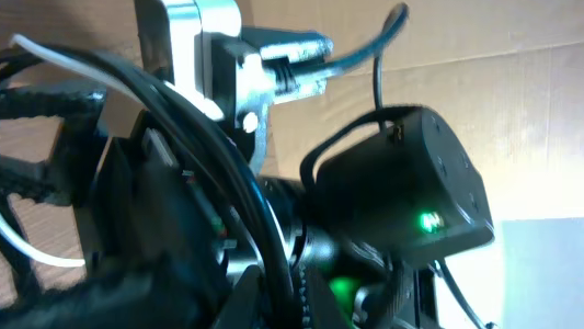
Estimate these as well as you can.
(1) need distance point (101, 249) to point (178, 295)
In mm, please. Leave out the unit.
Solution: 77
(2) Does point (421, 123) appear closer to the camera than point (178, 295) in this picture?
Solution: No
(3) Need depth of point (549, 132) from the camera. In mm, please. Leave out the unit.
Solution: 825
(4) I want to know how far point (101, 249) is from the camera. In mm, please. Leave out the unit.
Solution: 150
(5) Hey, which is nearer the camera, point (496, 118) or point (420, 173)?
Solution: point (420, 173)
